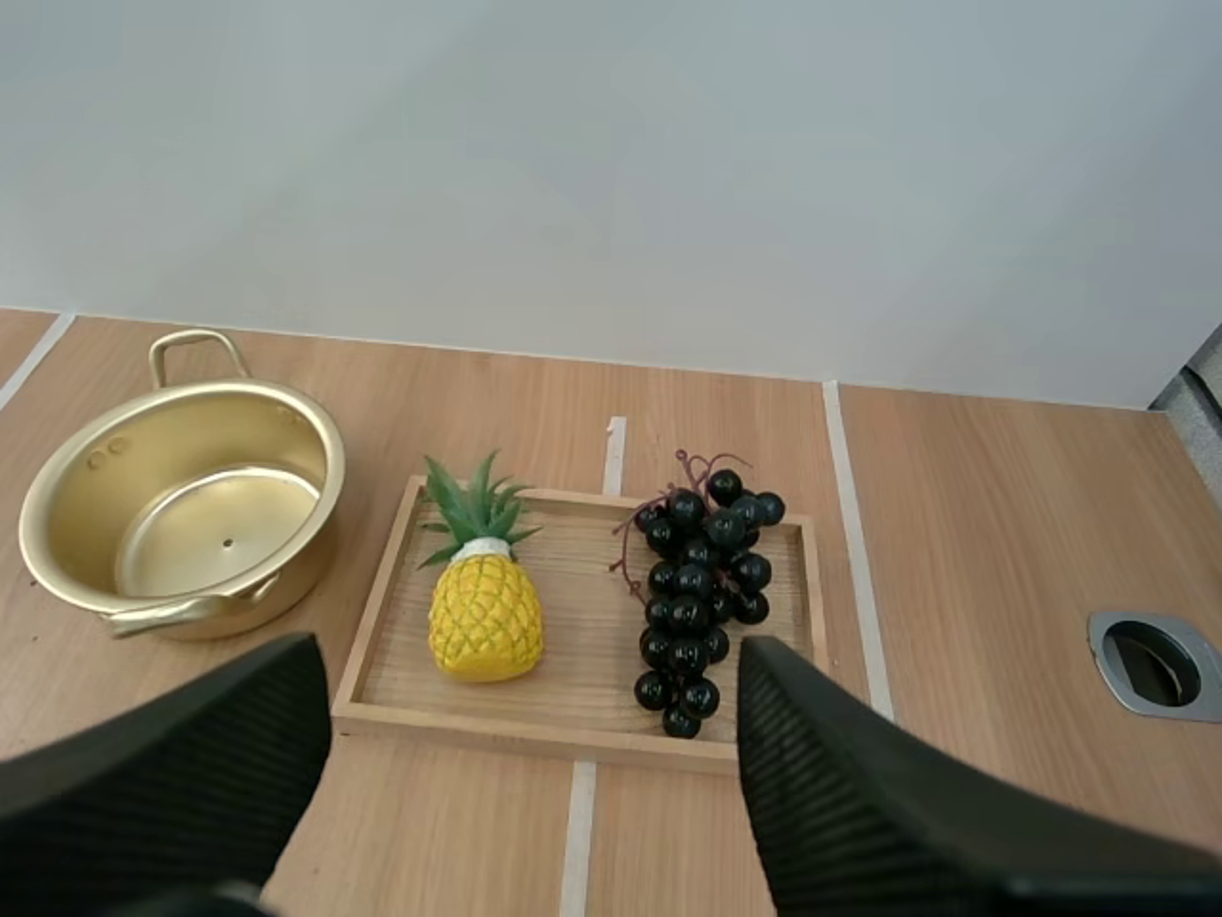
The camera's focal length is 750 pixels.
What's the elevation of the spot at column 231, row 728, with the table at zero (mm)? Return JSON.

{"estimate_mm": 314}

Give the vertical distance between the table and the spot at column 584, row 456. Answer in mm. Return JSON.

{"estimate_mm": 0}

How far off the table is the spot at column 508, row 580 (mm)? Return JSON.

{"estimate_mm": 61}

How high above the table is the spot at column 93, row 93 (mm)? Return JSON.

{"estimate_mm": 185}

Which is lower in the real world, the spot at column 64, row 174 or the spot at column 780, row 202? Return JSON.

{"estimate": "spot at column 64, row 174"}

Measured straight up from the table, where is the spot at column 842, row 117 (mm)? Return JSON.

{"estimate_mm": 208}

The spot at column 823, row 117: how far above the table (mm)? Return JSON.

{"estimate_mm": 207}

